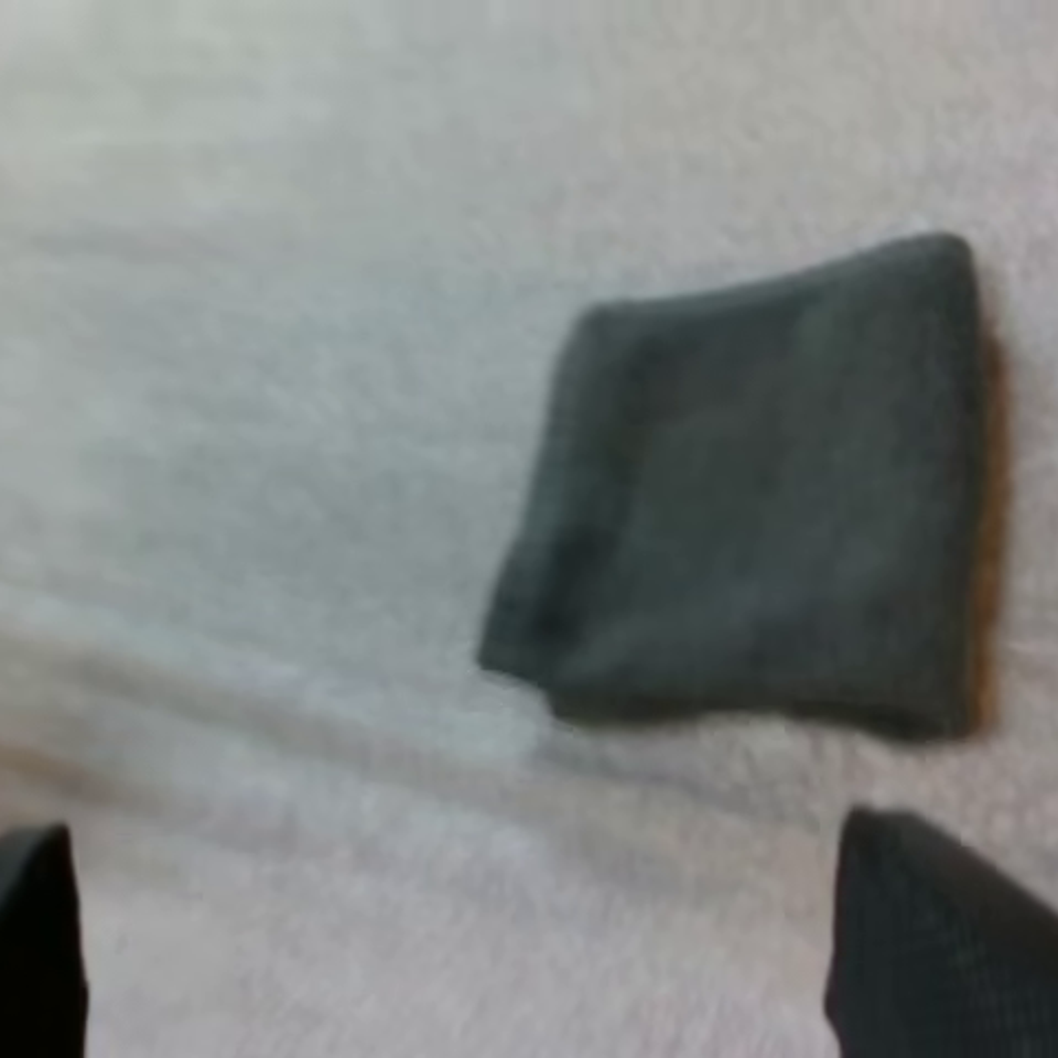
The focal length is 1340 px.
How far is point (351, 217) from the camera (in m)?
0.580
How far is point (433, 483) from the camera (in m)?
0.509
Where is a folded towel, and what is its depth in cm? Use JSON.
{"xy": [759, 497], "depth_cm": 44.4}
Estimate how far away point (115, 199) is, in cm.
66.0
